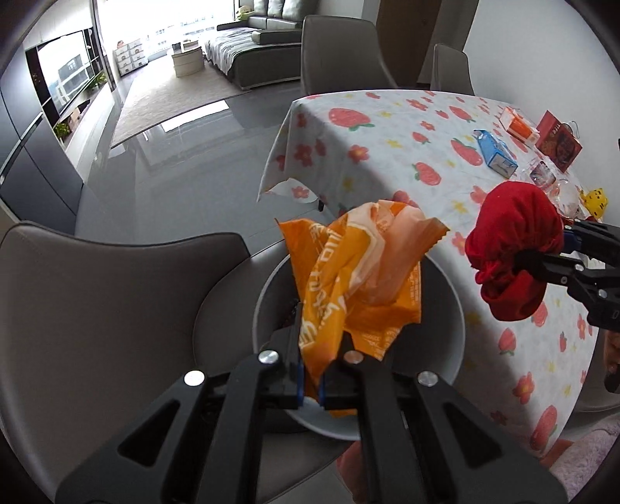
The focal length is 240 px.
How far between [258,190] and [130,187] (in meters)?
0.963

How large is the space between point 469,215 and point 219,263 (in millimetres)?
465

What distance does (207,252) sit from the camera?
1.413 ft

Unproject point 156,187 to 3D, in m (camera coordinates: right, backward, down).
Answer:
(-0.999, -1.252, -0.416)

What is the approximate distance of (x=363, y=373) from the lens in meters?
0.068

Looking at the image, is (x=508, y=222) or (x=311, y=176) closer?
(x=508, y=222)

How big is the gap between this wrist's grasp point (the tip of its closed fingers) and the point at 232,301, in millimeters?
400

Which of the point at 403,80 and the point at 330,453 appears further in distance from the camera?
the point at 403,80

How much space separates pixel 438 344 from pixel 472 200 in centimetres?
22.3

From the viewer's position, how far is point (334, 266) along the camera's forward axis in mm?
83

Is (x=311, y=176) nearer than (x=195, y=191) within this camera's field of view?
Yes

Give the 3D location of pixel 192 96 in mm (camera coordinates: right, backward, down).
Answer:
(-1222, -1816, -1586)

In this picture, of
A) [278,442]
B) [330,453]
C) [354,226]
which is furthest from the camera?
[278,442]

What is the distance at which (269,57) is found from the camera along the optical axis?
5.313ft

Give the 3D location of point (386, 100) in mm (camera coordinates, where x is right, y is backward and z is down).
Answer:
(163, -426, -331)

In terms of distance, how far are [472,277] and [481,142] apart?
14.05 inches

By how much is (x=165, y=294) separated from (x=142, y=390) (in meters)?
0.173

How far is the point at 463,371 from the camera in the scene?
0.815ft

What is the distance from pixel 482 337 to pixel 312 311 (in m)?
0.259

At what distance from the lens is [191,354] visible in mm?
415

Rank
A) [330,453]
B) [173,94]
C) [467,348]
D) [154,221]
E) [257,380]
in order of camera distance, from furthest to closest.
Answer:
[173,94]
[154,221]
[330,453]
[467,348]
[257,380]

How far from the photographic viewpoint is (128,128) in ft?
5.188

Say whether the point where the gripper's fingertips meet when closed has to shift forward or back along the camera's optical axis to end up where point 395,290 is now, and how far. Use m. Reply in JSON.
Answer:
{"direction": "back", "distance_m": 0.023}

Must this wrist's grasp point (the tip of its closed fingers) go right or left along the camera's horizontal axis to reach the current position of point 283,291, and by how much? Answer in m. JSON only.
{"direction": "left", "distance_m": 0.031}

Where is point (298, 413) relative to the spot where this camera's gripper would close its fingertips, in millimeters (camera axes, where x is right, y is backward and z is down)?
(-11, -43, 107)

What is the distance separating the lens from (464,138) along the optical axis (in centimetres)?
39.5

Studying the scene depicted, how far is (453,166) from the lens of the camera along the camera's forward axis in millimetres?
335
